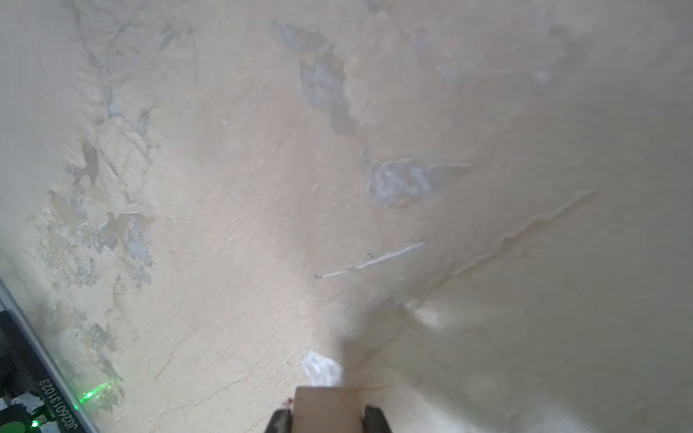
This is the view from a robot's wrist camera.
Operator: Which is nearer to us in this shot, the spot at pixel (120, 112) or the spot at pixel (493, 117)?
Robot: spot at pixel (493, 117)
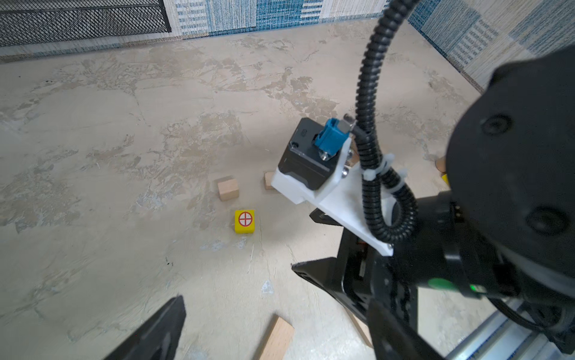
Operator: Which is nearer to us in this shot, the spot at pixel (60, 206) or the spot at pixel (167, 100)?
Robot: spot at pixel (60, 206)
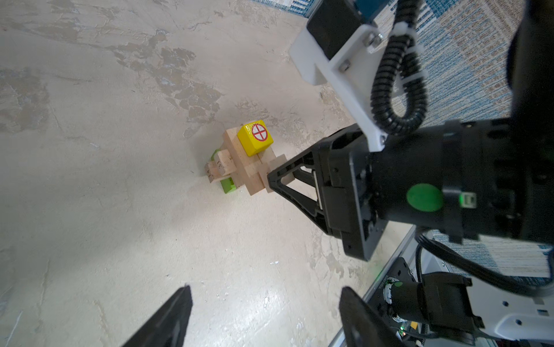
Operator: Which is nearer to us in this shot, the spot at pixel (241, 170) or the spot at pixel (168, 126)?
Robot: spot at pixel (241, 170)
